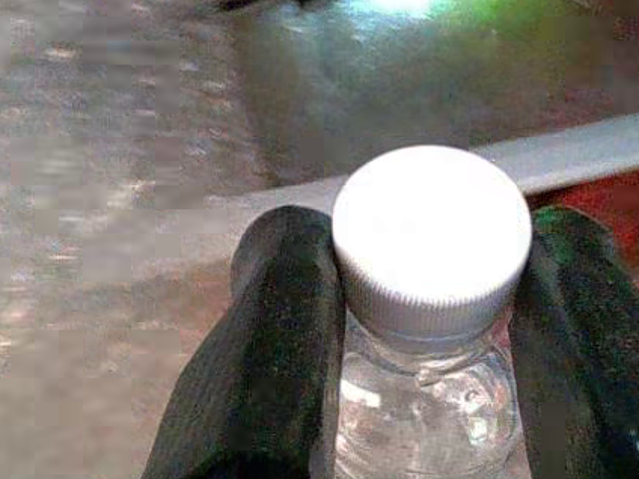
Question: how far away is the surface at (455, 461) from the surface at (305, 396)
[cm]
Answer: Roughly 6.5cm.

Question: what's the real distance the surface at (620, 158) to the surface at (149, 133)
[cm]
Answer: Roughly 24.1cm.

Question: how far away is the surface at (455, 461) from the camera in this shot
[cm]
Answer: Roughly 11.5cm.

